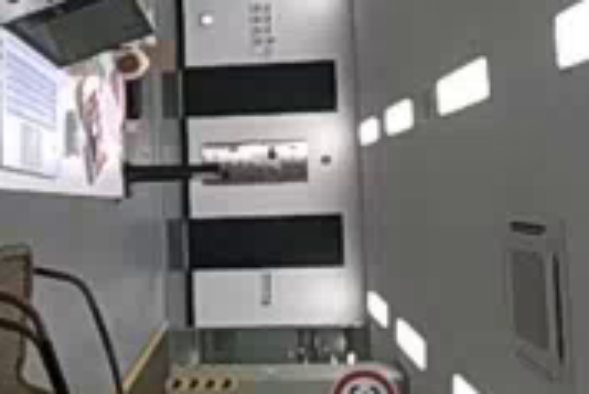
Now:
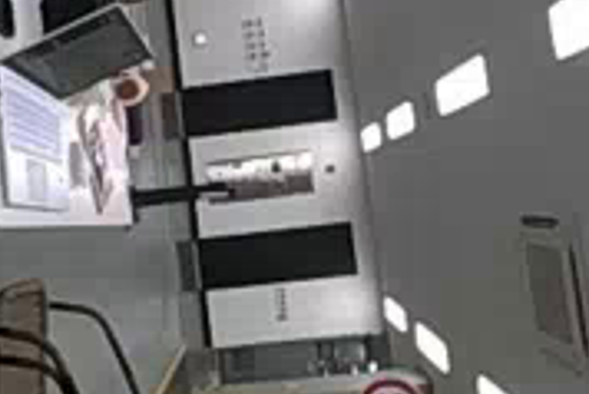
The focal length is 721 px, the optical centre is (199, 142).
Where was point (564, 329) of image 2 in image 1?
[541, 335]
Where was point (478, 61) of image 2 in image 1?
[480, 64]
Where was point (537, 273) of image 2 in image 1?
[520, 278]
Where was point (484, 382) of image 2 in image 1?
[459, 381]
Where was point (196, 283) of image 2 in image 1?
[184, 262]
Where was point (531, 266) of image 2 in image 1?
[513, 271]
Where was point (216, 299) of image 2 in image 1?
[202, 279]
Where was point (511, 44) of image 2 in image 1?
[514, 49]
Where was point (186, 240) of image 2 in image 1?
[177, 218]
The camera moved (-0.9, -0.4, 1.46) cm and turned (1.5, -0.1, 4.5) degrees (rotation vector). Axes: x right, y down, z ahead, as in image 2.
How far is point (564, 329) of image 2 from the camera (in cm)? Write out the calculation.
Same point in image 1: (541, 335)
Lens distortion: small
With the camera's turn undone = (541, 335) rotated by (-1.5, 0.1, -4.5) degrees = (560, 328)
Shift in x = 560 − 564 = -4 px, too small to triangulate
Depth ≈ 398.1 cm
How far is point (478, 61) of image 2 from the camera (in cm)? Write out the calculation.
Same point in image 1: (480, 64)
Lens distortion: small
With the camera's turn undone = (480, 64) rotated by (-1.5, 0.1, -4.5) degrees = (474, 61)
Shift in x = 474 − 478 = -4 px, too small to triangulate
Depth ≈ 484.6 cm
